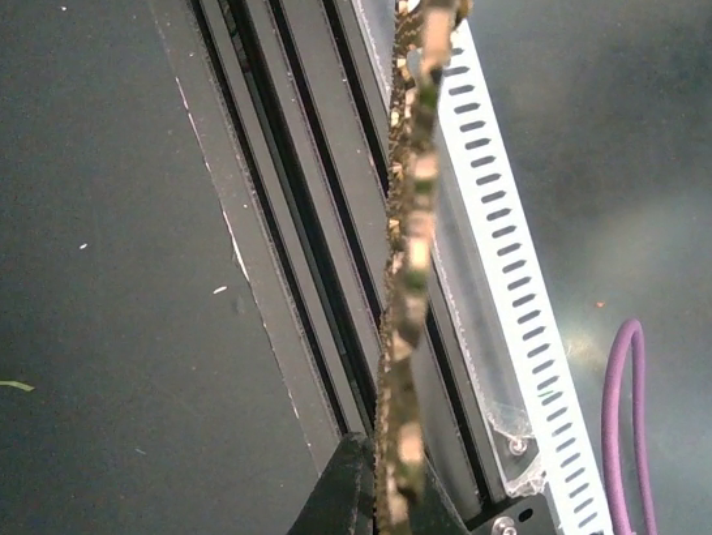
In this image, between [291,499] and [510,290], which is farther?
[510,290]

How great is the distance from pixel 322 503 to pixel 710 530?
42.5 centimetres

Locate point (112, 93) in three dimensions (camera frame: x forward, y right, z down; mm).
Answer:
(241, -111, -80)

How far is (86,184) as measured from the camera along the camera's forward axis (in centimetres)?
23.6

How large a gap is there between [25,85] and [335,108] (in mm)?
141

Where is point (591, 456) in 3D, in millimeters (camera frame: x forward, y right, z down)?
(323, 154, 123)

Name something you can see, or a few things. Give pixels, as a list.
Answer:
- ornament (411,265)

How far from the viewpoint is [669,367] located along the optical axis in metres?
0.348

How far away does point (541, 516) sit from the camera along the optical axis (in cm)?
30.9

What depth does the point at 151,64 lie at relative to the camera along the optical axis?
24.7 cm

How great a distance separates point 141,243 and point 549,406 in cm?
25.1

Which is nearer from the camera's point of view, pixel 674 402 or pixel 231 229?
pixel 231 229

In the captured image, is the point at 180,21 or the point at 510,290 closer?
the point at 180,21

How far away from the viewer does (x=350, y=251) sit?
0.915 feet

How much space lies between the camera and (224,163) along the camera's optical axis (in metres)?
0.257

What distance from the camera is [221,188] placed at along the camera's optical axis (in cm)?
25.6

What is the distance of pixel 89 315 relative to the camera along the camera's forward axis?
0.233m

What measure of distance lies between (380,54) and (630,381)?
0.266m
